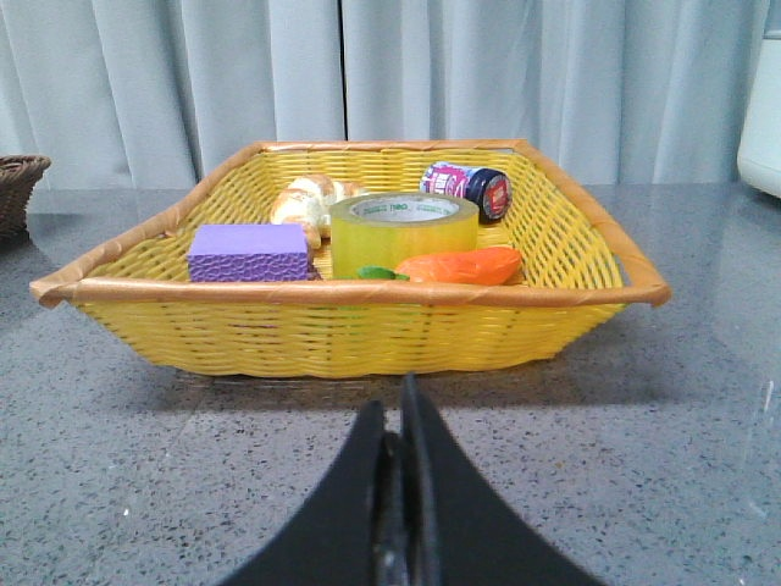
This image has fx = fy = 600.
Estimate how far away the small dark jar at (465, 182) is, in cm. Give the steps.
Real size: about 8.7 cm
Edge pixels: (430, 164), (509, 206)
Size in pixels = sqrt((509 - 430)^2 + (206 - 164)^2) = 89 px
Depth = focal length * real size / size in pixels = 600 * 8.7 / 89 = 58.7 cm
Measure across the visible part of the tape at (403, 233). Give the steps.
Real size: about 10.9 cm
Edge pixels: (331, 243), (477, 208)
Size in pixels = sqrt((477 - 331)^2 + (243 - 208)^2) = 150 px
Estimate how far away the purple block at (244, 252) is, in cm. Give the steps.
Real size: about 6.0 cm
Edge pixels: (189, 252), (308, 252)
Size in pixels = 308 - 189 = 119 px
Depth = focal length * real size / size in pixels = 600 * 6.0 / 119 = 30.3 cm
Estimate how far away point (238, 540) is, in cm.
22.7
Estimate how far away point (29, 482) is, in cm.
25.9
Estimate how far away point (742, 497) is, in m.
0.241
